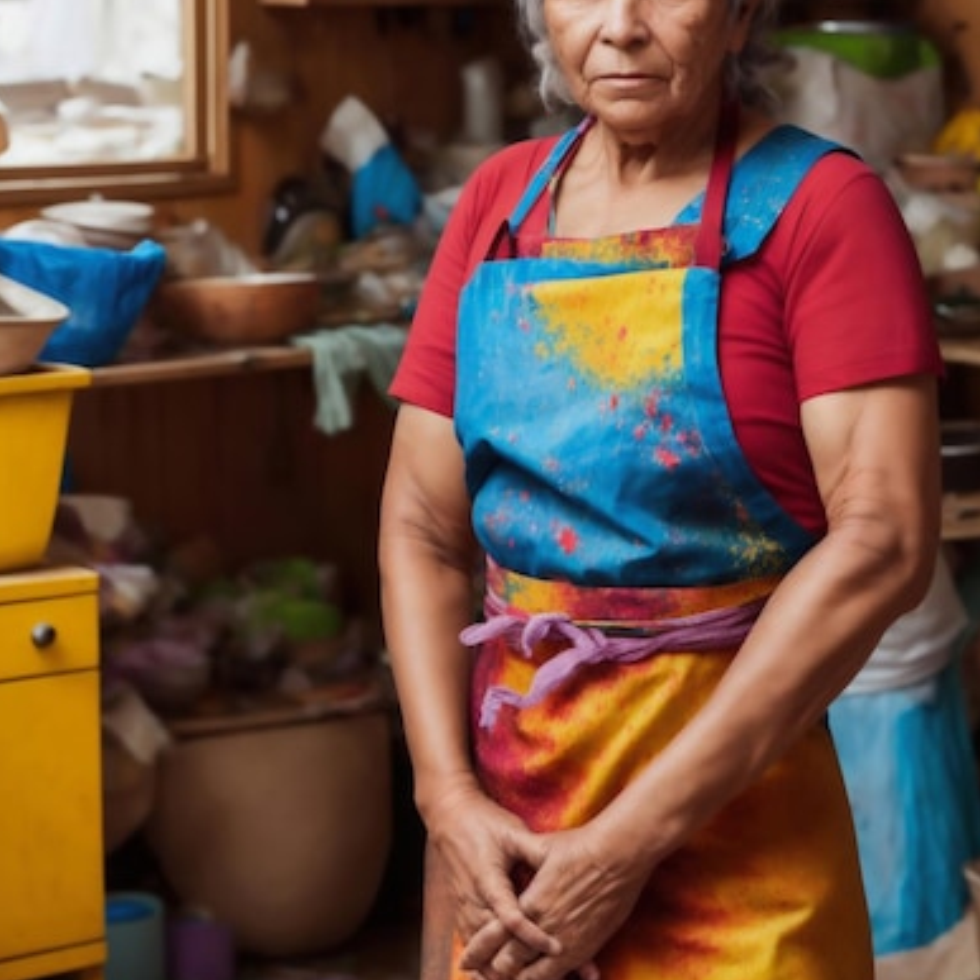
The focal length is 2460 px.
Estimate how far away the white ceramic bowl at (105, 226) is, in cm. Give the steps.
Endpoints: (41, 213), (152, 229)
Real span ≈ 21.2 cm
Span in pixels = √((152 − 41)² + (229 − 213)²) = 112 px
Depth = focal length × real span ÷ span in pixels = 2460 × 21.2 ÷ 112 = 465.6 cm
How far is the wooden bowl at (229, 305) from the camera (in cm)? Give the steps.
Endpoints: (160, 312), (319, 307)
Real span ≈ 31.6 cm
Span in pixels = √((319 − 160)² + (312 − 307)²) = 159 px
Depth = focal length × real span ÷ span in pixels = 2460 × 31.6 ÷ 159 = 488.9 cm
